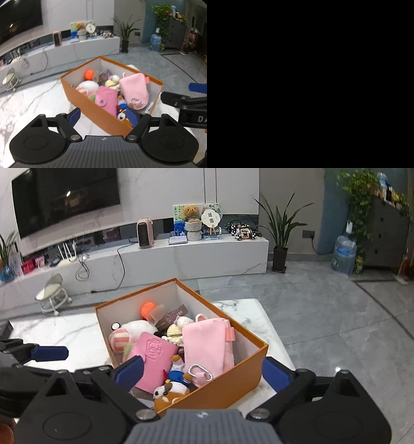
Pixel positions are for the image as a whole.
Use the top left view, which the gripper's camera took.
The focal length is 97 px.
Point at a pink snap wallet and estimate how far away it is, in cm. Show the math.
Pixel: (106, 99)
Edges: (95, 97), (117, 104)
Span in the image = √((117 − 95)² + (104 − 97)²) = 23 px
Actual span ≈ 7.3 cm
Distance = focal length × actual span / span in the image = 97 × 7.3 / 23 = 30.8 cm
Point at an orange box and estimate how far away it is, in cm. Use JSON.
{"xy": [90, 103], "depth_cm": 23.5}
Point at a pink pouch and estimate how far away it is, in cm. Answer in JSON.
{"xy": [134, 90], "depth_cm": 30.3}
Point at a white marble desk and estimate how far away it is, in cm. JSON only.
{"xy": [32, 100], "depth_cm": 36.4}
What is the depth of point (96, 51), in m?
1.473
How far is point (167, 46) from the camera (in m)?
1.944
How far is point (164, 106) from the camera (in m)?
0.337
